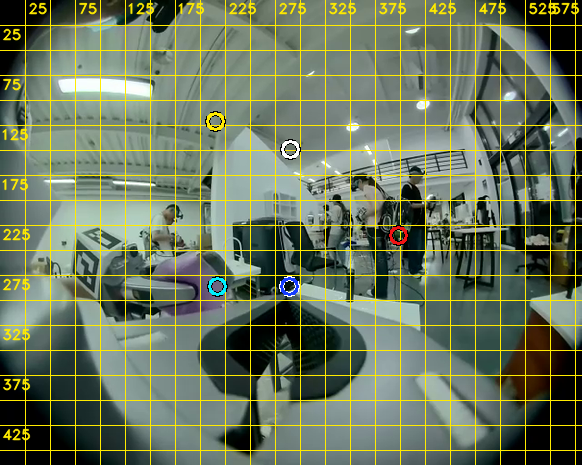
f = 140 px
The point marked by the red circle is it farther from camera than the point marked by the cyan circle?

yes

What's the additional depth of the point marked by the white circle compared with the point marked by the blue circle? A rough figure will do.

4.9 meters

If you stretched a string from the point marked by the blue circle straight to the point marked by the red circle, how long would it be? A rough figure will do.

1.5 meters

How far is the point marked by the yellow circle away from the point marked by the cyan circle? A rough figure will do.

2.5 meters

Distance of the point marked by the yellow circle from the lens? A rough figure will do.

1.7 meters

